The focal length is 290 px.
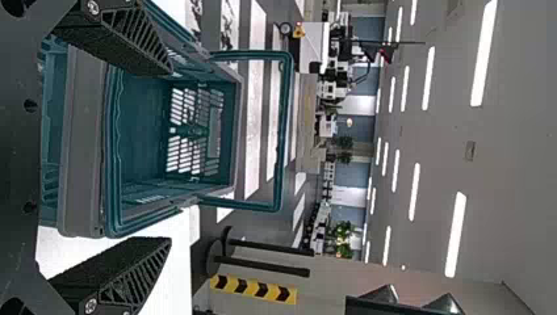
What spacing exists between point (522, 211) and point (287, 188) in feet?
12.87

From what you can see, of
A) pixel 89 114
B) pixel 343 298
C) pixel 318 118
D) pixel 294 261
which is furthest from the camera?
pixel 318 118

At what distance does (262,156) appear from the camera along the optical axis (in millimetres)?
3868

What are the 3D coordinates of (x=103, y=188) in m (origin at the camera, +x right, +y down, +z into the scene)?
(-0.138, 0.025, 0.223)

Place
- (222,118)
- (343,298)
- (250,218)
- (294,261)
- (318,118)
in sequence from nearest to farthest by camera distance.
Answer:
(222,118)
(343,298)
(294,261)
(250,218)
(318,118)

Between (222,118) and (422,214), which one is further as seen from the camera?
(422,214)

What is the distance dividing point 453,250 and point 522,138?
1.88m

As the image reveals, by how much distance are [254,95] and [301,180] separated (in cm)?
478.0

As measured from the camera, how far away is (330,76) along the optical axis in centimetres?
882.6

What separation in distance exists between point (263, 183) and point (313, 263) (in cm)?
144.0

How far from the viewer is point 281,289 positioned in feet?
7.96

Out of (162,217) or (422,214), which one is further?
(422,214)

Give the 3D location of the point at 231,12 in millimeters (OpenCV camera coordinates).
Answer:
(-417, -1285, 2528)

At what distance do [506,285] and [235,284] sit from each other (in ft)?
8.32

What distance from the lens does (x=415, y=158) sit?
20.576ft

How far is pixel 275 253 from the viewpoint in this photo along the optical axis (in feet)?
10.22

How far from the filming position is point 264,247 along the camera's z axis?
282.8cm

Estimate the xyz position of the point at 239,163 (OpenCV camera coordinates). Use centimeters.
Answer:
(-41.8, 7.8, 307.2)

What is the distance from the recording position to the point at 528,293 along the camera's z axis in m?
2.37

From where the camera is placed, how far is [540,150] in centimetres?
237.5

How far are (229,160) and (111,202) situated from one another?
0.28m

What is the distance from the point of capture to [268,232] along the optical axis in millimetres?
4673

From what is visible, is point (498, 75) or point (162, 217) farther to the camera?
point (498, 75)
